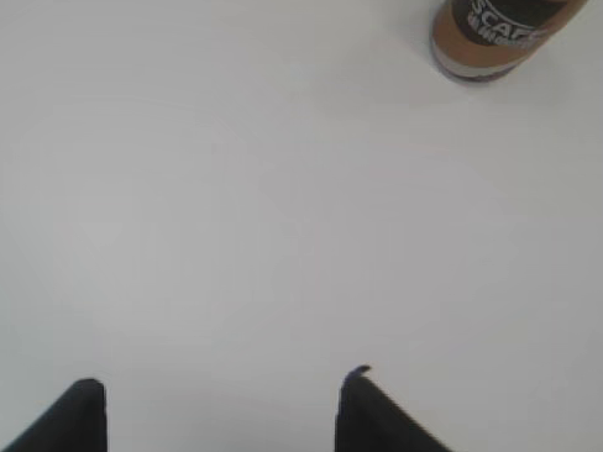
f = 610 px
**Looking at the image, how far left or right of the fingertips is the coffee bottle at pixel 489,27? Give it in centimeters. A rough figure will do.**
The lateral move that lines the hand up with the coffee bottle at pixel 489,27 is 14cm right.

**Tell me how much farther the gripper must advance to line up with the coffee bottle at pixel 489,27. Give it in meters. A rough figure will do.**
The forward offset of the coffee bottle at pixel 489,27 from the gripper's fingertips along the tool axis is 0.23m.

